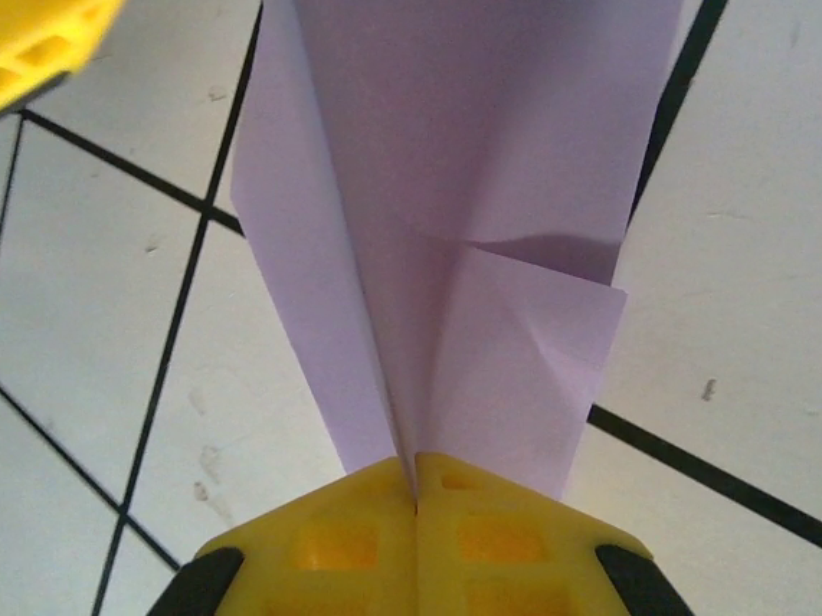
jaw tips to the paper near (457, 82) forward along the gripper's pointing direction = 2.1 inches
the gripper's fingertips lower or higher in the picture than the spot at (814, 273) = lower
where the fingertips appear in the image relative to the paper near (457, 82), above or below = below
